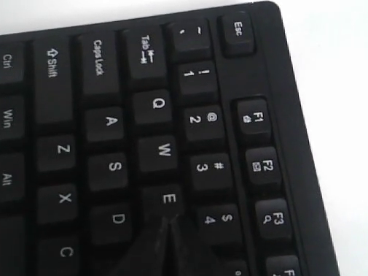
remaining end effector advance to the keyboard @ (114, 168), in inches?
1in
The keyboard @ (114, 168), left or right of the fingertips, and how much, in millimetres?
20mm left
